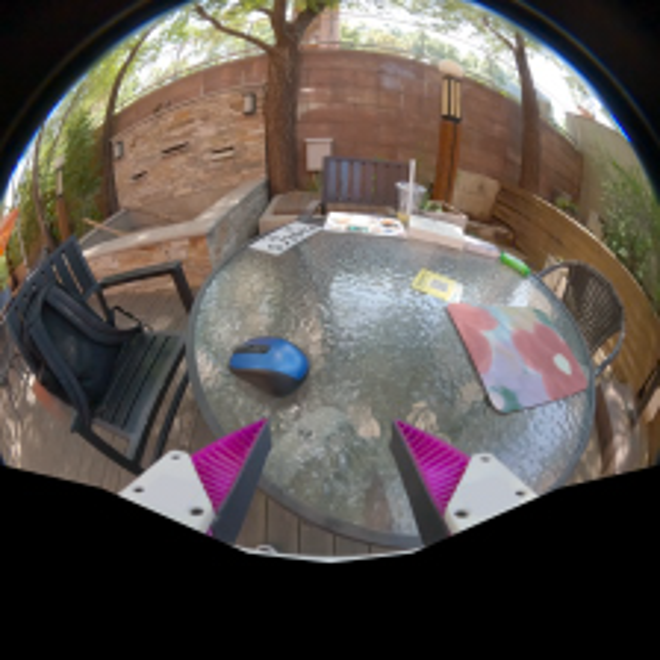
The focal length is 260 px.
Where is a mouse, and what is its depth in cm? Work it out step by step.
Location: (272, 366)
Opposite edges: (256, 386), (282, 340)
Size in the image = √((282 - 256)² + (386 - 340)²) = 53 px
Actual size ≈ 5.7 cm
Distance from the camera = focal length · actual size / size in the image = 260 · 5.7 / 53 = 28.0 cm
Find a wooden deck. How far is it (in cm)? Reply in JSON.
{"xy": [263, 525], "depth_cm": 72.1}
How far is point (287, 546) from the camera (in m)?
0.66
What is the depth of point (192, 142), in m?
2.28
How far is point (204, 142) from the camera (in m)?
2.32
